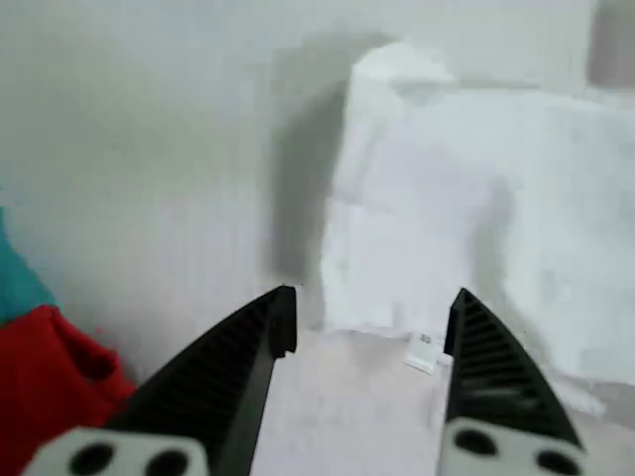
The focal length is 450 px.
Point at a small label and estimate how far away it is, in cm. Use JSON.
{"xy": [424, 351], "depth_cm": 22.0}
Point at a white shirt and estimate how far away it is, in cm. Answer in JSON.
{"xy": [476, 198], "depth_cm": 20.8}
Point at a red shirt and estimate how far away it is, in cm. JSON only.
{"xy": [40, 388], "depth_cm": 16.5}
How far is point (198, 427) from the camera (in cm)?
8.2
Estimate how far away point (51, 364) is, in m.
0.169
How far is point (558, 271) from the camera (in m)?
0.212
